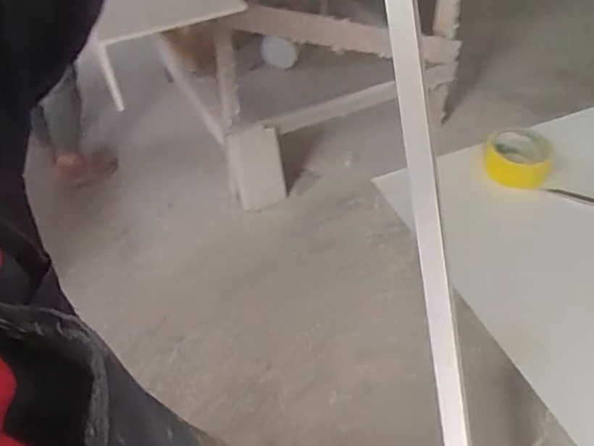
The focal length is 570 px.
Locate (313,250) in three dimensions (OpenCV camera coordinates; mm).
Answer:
(58, 100, 2025)

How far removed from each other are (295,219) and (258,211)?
0.539 ft

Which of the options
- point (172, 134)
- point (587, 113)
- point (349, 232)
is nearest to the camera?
point (587, 113)

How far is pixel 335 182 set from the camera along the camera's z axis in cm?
227.9

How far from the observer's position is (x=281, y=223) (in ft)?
6.974

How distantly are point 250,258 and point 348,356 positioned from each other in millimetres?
608

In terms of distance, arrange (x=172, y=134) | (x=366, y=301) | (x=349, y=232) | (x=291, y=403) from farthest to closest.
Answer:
(x=172, y=134)
(x=349, y=232)
(x=366, y=301)
(x=291, y=403)

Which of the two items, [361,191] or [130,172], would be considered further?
[130,172]

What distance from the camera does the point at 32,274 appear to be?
0.298 m

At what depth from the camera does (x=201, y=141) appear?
257.0 centimetres

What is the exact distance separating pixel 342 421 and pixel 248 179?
38.27 inches

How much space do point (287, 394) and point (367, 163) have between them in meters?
1.105

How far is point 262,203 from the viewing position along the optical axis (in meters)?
2.151

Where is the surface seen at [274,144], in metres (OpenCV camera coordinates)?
(-0.081, -0.288, 2.077)

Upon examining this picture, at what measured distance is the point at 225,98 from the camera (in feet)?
6.467

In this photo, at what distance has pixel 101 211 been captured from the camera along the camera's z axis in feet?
8.114

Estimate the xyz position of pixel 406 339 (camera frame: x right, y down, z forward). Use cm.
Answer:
(32.7, 34.9, 170.0)

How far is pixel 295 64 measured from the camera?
2824 millimetres

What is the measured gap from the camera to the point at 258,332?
1805mm

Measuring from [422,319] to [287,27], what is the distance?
1018mm

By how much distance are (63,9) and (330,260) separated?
5.534 feet

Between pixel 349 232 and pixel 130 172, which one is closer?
pixel 349 232
